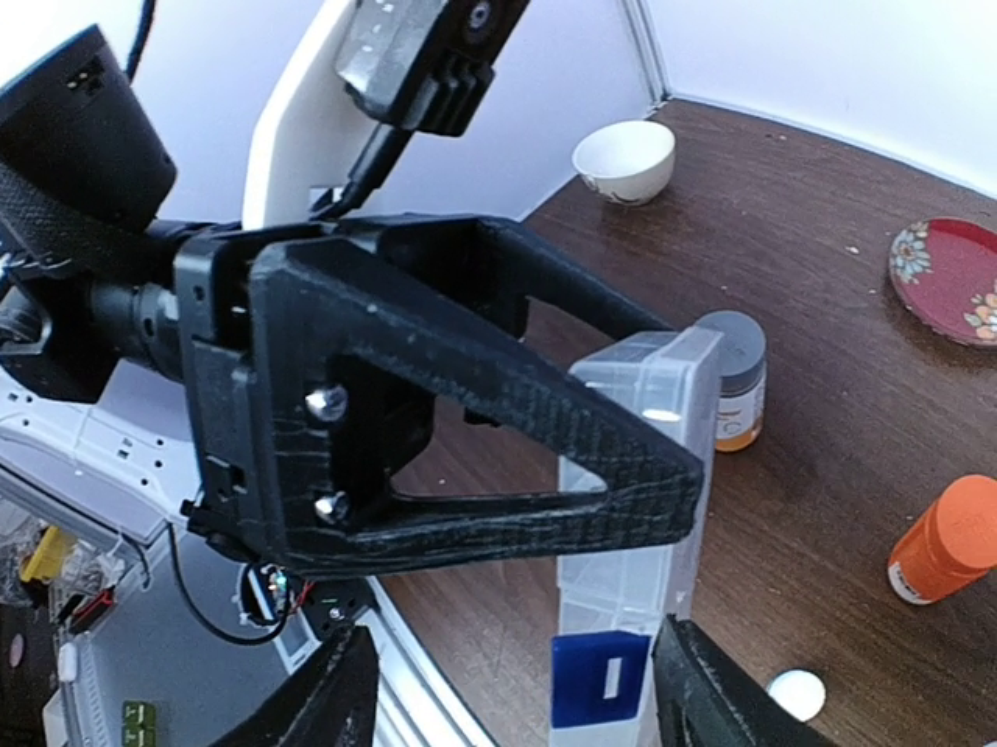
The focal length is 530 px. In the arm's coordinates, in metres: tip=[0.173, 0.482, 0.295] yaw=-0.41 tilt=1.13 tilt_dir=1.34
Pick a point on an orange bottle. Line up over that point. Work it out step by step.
Orange bottle: pixel (946, 551)
Going straight down, the gripper lands at: (669, 698)
Offset right in the image ≈ 0.165 m
Offset up in the image ≈ 0.031 m
Image right, in the arm's axes = (cos(yaw), sin(yaw)) = (cos(-0.41), sin(-0.41)) = (0.917, -0.399)
Image up, in the arm's axes = (-sin(yaw), cos(yaw)) = (0.399, 0.917)
Move = offset right × image right + offset up × image up = 0.165 × (0.917, -0.399) + 0.031 × (0.399, 0.917) = (0.164, -0.037) m
Goal = tip + move = (0.173, 0.482) + (0.164, -0.037) = (0.337, 0.445) m
Distance to move = √(0.164² + (-0.037)²) = 0.168 m
Lined up already (within 0.02 m)? 0.168 ≥ 0.02, so no
